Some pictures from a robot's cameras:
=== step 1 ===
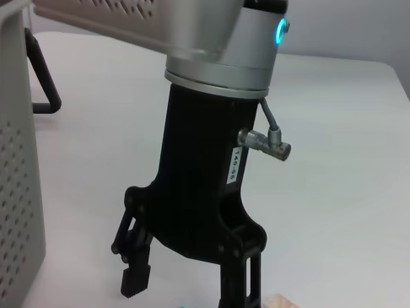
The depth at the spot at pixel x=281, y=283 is 372 millimetres.
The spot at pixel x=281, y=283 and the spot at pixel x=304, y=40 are 539 millimetres apart.
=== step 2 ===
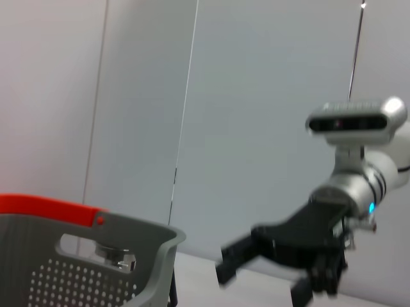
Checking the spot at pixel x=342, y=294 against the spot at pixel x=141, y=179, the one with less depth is the spot at pixel x=342, y=294.
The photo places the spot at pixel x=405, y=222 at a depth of 802 millimetres.
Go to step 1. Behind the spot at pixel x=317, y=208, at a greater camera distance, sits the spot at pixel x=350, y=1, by 331 millimetres.
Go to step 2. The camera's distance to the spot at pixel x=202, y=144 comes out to 965 millimetres.
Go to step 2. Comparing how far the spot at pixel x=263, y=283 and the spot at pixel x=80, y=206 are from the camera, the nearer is the spot at pixel x=80, y=206.
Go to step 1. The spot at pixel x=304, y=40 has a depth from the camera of 824 millimetres.
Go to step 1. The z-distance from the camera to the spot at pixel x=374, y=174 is 514 millimetres.
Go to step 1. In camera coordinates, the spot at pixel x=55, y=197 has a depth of 452 millimetres.
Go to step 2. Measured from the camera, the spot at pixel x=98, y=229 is 454 millimetres away.
